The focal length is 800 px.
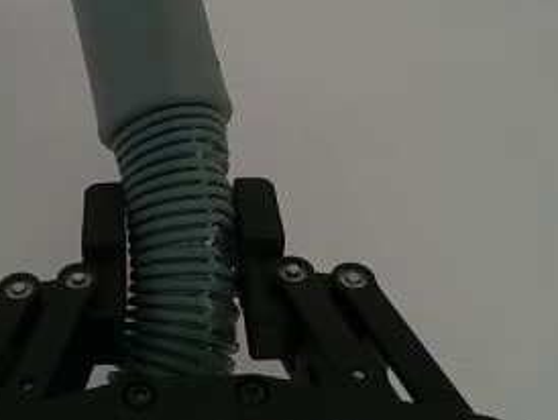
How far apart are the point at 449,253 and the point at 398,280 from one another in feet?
0.063

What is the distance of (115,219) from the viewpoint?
16.3 centimetres

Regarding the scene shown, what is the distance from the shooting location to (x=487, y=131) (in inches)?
10.63

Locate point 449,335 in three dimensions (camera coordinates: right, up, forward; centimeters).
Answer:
(4.6, -3.4, 23.5)

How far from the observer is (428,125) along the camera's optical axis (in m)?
0.266

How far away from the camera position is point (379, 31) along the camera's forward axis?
27.6cm

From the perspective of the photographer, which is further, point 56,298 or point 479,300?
point 479,300

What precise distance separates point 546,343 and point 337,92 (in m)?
0.095

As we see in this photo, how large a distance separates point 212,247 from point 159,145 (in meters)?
0.024

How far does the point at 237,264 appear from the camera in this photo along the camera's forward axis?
162 millimetres

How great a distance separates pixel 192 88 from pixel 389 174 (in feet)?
0.334

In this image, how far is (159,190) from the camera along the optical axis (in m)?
0.163

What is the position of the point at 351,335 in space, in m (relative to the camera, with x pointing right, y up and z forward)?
(0.012, -0.022, 0.147)

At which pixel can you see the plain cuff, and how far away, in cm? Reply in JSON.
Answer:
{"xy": [147, 43], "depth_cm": 17.0}

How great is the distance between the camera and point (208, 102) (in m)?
0.168

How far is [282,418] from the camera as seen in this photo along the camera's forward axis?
0.386ft

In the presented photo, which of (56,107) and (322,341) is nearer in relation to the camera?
(322,341)
